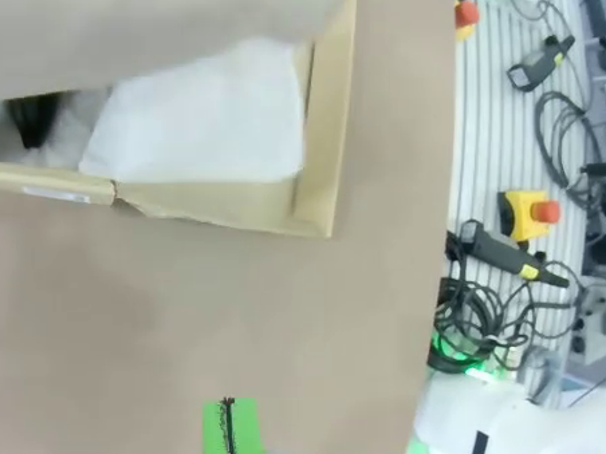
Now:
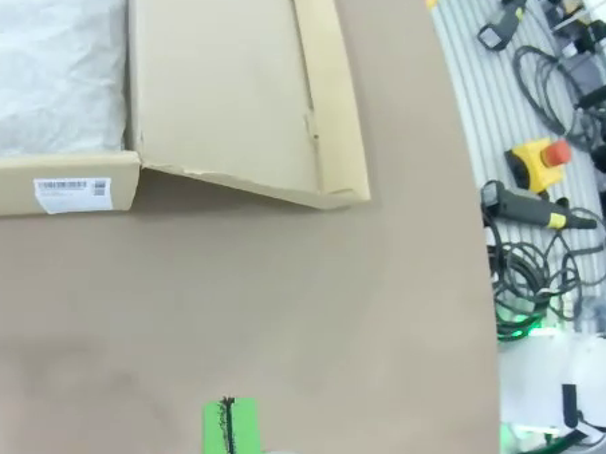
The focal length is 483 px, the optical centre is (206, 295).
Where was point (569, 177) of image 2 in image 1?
[555, 233]
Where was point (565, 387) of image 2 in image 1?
[479, 434]
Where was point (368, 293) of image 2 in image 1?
[309, 315]
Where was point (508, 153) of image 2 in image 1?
[501, 194]
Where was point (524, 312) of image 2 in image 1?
[465, 353]
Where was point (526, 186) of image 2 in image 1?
[508, 232]
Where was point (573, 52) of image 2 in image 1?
[603, 109]
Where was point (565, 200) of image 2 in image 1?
[543, 254]
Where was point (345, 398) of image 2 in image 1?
[266, 400]
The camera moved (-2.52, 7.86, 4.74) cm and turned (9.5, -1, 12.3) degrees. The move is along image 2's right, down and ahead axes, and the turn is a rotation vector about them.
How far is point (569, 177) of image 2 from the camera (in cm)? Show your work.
Match in image 1: (555, 233)
Lens distortion: too large to triangulate
Depth by eye ≈ 68.4 cm
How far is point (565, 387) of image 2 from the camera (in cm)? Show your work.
Match in image 1: (479, 434)
Lens distortion: too large to triangulate
Depth by eye ≈ 47.8 cm
